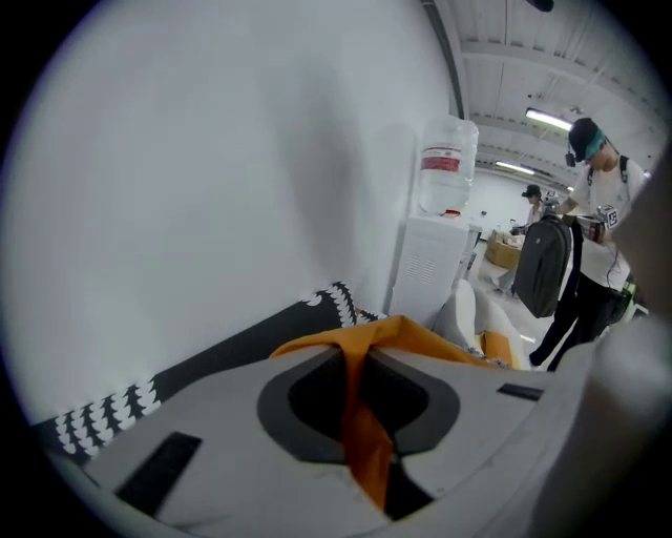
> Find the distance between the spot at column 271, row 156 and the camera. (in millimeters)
Approx. 216 mm.
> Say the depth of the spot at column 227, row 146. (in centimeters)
Approx. 16.1 cm.
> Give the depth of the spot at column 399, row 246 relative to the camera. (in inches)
Approx. 31.7 in.
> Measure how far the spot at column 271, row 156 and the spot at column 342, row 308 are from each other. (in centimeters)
Approx. 37.1 cm.
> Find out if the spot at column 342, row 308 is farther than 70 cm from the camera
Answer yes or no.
No.
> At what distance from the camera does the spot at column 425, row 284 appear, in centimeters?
Approx. 71.3 cm.
